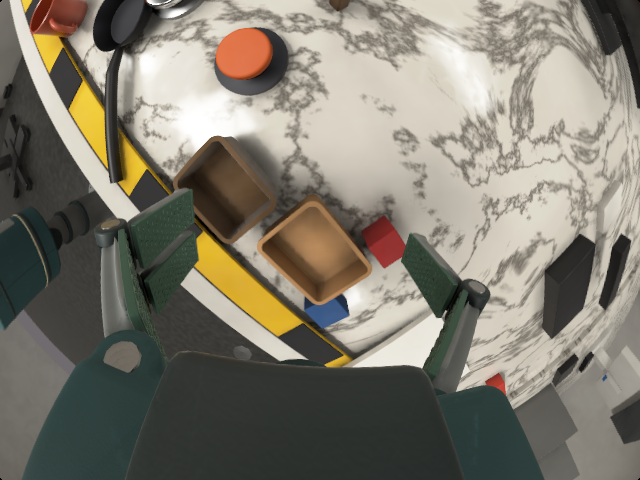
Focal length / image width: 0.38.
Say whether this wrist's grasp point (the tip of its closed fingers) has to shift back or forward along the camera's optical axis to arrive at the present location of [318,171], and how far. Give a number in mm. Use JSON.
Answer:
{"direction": "forward", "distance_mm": 113}

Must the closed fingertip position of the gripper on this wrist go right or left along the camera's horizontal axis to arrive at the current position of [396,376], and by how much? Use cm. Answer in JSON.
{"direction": "right", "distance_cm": 2.3}

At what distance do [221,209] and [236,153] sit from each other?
0.096 metres

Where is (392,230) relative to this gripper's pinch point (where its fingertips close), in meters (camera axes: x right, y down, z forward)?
(0.100, -0.009, 0.099)

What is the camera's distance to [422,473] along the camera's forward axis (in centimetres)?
1.2

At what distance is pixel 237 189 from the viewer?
290 mm

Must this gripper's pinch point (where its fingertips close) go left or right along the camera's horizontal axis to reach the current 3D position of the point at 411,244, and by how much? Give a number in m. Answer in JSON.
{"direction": "right", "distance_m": 0.083}

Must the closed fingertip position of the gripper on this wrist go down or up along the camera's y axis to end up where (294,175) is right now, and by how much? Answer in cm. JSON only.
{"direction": "up", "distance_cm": 7.8}

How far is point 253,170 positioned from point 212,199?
0.269 ft

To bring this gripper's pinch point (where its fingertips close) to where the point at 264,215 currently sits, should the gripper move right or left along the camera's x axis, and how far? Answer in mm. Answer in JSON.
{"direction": "left", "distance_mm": 47}

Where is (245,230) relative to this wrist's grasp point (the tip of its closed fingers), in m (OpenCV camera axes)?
(-0.071, -0.009, 0.090)

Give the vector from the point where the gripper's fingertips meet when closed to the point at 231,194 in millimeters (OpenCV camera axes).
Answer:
(-100, -57, 118)

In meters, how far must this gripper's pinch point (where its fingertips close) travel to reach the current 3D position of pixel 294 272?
0.154

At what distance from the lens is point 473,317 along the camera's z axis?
10.1 centimetres

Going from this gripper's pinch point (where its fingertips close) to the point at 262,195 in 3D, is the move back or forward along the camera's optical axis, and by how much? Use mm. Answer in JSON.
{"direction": "forward", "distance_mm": 121}

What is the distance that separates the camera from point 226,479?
0.036 ft

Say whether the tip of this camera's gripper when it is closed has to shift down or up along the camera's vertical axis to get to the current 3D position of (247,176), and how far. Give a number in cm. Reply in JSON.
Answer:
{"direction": "up", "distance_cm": 7.7}

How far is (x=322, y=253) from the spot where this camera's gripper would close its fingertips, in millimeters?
164

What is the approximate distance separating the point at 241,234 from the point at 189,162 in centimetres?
10.2

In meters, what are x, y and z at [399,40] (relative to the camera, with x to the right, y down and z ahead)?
(0.098, -0.245, 0.212)
